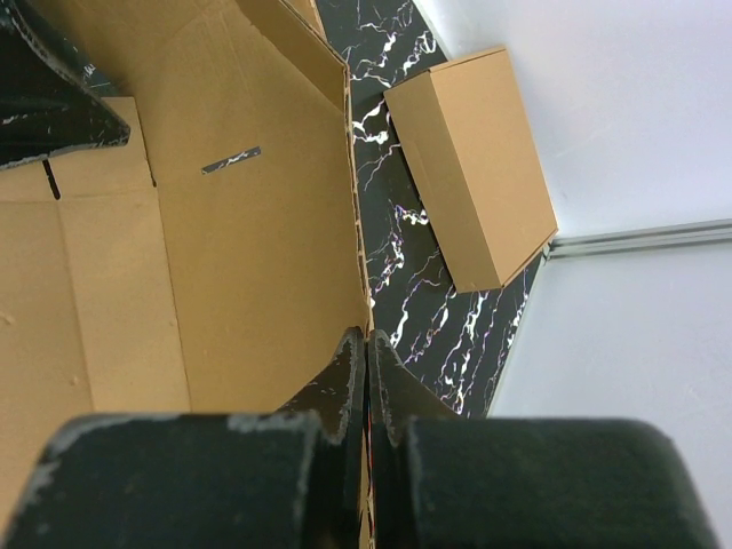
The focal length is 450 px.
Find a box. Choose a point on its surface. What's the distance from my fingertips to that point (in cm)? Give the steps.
Where the fingertips would meet: at (365, 337), depth ≈ 14.9 cm
Box: at (461, 125), depth ≈ 49.4 cm
Forward = object depth - fingertip depth = 49.4 - 14.9 = 34.5 cm
Right of the fingertips ≈ 10.2 cm
Down from the fingertips ≈ -19.0 cm
Straight-line distance = √(forward² + right² + down²) = √(34.5² + 10.2² + (-19.0)²) = 40.7 cm
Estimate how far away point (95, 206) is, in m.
0.287
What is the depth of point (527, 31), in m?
0.549
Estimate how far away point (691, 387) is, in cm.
52.9
